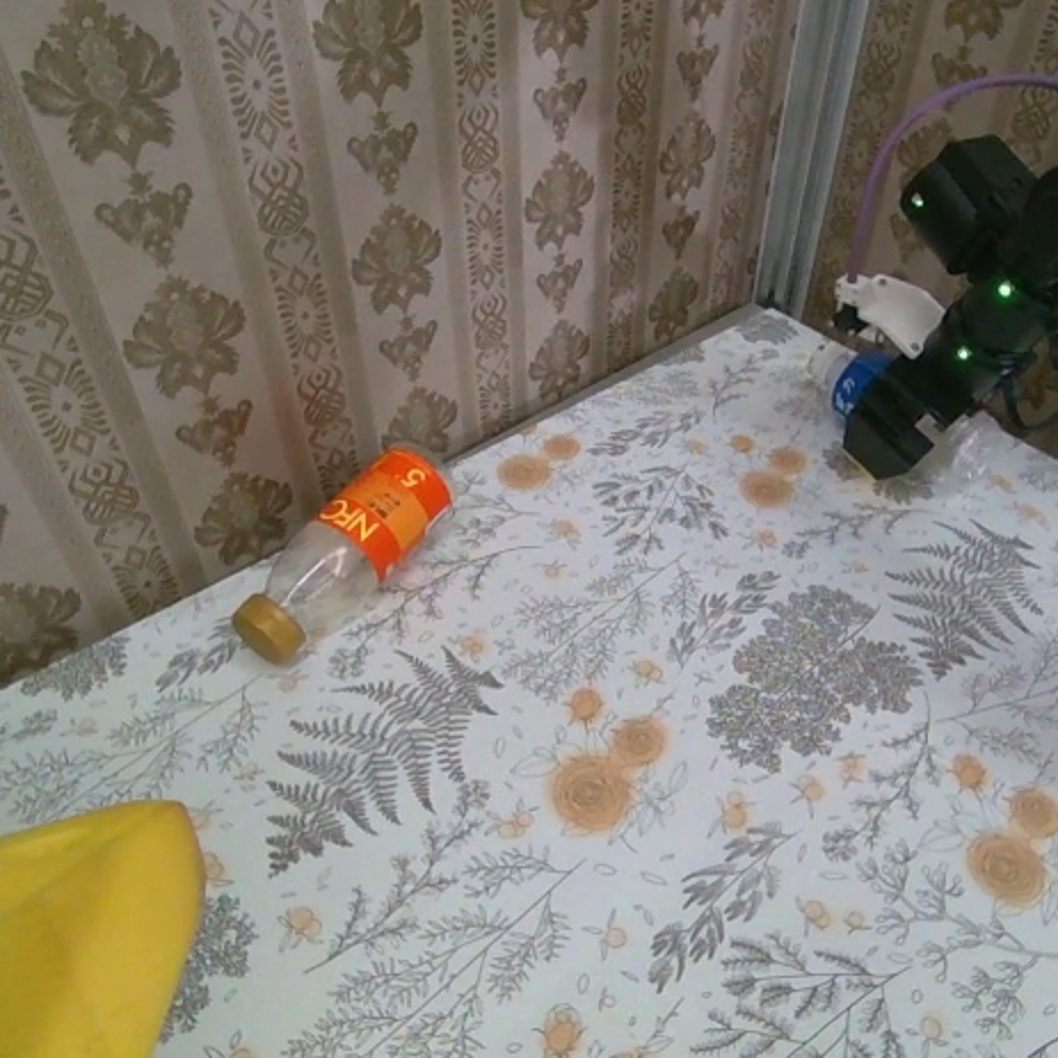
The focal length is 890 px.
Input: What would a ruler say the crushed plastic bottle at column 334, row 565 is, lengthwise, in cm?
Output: 15.5 centimeters
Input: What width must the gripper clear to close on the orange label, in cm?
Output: 6.9 centimeters
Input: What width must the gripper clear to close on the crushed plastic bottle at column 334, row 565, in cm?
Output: 5.5 centimeters
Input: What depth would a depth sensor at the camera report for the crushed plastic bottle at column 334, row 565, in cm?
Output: 53.3 centimeters
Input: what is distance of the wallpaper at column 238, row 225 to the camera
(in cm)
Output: 48.5 centimeters
